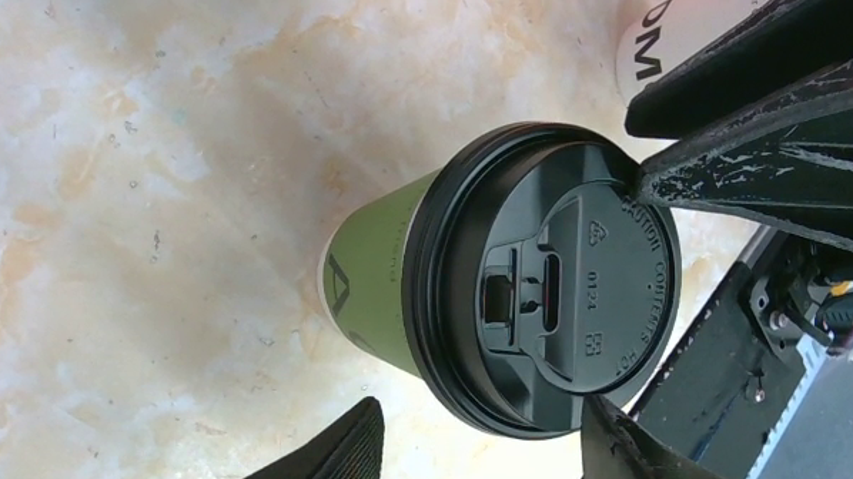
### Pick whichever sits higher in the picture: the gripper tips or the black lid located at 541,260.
the black lid located at 541,260

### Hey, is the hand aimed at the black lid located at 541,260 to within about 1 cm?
no

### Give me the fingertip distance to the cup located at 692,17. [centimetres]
about 24.3 cm

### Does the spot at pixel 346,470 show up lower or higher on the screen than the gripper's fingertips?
lower

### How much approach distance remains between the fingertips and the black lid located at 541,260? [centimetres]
about 3.6 cm

